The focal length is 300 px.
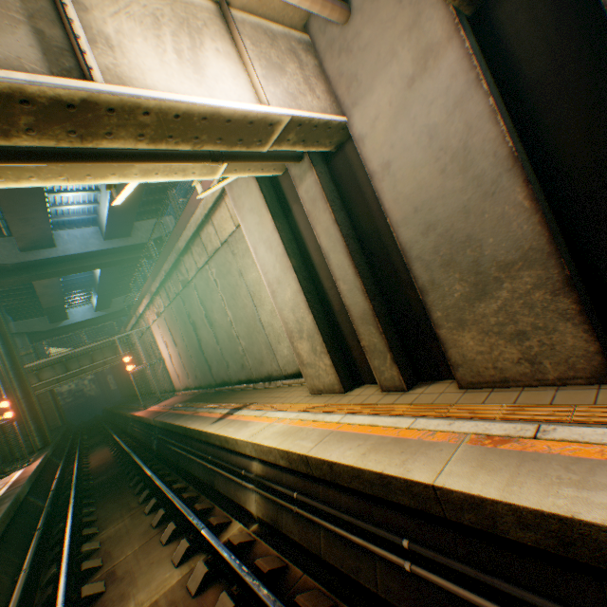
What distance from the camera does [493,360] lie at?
3854 mm

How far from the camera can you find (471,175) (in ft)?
11.3

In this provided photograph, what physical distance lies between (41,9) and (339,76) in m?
3.29

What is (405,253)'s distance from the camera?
4.31 meters

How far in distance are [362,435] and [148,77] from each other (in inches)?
187

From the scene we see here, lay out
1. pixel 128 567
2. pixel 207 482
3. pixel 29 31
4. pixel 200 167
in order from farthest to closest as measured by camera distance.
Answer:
pixel 207 482
pixel 128 567
pixel 200 167
pixel 29 31

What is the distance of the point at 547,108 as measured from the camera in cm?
308

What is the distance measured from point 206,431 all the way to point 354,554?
5.25 metres

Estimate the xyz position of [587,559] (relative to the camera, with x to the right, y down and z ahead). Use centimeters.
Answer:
(184, 166, 197)

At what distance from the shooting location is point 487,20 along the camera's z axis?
3219 millimetres

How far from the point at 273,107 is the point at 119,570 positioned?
8.11 metres

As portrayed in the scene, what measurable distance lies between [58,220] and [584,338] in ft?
97.0

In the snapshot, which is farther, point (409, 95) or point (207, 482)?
point (207, 482)

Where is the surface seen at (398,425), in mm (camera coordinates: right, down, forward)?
(1257, 1608, 4004)

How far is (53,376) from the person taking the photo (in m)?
25.3

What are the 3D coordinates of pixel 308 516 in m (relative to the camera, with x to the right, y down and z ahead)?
(0.07, 3.00, 4.27)

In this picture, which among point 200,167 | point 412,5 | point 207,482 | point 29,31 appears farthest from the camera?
point 207,482

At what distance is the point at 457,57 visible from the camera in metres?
3.21

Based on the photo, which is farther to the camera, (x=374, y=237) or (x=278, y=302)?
(x=278, y=302)

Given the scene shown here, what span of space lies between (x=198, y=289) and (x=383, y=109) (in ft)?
33.4

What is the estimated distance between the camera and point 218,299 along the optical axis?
1131 cm

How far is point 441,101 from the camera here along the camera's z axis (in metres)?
3.44

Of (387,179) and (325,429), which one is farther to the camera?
(325,429)
